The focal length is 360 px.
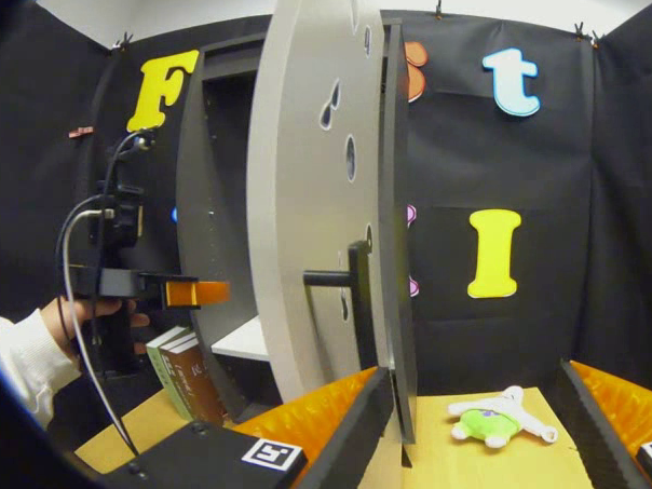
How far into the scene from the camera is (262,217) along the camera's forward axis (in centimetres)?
14.8

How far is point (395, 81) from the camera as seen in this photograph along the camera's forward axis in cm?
42.4

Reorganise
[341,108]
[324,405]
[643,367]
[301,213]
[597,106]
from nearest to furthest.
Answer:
1. [324,405]
2. [301,213]
3. [341,108]
4. [643,367]
5. [597,106]

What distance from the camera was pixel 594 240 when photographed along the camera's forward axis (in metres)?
0.790

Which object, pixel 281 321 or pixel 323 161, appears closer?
pixel 281 321

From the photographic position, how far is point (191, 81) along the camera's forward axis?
544 millimetres

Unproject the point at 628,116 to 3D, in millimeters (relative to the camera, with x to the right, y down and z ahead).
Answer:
(750, -385, 582)

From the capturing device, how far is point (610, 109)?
2.168 ft

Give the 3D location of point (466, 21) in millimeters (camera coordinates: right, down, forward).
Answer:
(350, -766, 783)

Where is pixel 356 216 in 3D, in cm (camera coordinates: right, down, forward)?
(2.8, -2.9, 31.7)

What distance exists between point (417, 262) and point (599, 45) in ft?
3.202

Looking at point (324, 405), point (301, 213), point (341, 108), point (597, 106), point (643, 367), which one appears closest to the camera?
point (324, 405)

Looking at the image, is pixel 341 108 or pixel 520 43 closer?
pixel 341 108

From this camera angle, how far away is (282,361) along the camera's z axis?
156 millimetres

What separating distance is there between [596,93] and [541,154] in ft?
1.053

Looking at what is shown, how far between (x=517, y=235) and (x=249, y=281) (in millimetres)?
715

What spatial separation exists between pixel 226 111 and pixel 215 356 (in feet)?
1.706

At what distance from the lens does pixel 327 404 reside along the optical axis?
122 mm

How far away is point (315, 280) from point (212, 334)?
533 millimetres

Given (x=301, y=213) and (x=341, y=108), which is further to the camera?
(x=341, y=108)

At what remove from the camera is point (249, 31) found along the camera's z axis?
2.875 ft

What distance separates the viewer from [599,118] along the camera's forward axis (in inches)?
28.45

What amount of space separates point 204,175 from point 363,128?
38.6 cm
